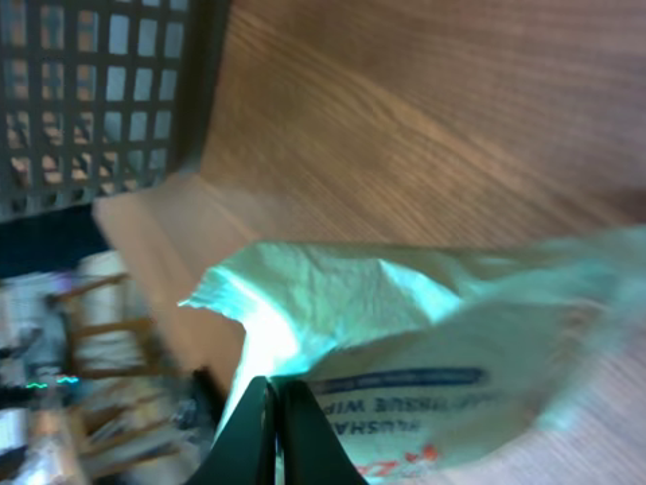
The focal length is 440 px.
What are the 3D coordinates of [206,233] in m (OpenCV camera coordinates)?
(-0.123, -0.009, 0.449)

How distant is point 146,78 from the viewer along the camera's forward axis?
349mm

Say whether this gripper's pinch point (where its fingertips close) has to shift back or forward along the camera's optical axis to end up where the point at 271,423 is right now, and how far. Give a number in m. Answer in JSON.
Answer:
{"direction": "back", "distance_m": 0.021}

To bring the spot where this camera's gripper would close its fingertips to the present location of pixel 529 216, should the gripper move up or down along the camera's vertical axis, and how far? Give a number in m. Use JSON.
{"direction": "up", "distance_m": 0.047}

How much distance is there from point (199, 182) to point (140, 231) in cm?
19.8

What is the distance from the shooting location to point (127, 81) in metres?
0.338

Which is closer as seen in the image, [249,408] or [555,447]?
[249,408]

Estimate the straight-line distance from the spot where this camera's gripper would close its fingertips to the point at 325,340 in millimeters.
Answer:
16

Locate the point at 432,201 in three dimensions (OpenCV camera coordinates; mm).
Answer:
(60, -23, 250)

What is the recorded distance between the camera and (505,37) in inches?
8.22

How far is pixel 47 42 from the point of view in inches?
11.08

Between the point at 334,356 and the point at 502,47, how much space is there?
0.180m

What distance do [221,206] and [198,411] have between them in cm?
23.7

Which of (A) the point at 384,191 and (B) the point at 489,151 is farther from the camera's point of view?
(A) the point at 384,191

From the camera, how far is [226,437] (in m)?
0.065

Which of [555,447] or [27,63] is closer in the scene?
[555,447]

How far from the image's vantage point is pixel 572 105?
19.4 cm

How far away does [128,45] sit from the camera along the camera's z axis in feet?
1.059

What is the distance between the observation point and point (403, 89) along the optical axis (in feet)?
0.827

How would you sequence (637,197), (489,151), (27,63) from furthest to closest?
(27,63) > (489,151) > (637,197)

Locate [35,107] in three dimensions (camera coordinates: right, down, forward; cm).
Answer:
(-21.0, -9.9, 29.8)

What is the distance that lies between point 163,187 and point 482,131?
0.396m

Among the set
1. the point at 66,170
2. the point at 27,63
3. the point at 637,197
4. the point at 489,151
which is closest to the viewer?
the point at 637,197

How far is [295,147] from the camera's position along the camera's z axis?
32.6 cm

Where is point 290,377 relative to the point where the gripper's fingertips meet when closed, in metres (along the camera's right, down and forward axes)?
(0.002, -0.005, 0.000)

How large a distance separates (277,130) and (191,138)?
4.98 inches

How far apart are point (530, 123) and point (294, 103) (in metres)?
0.169
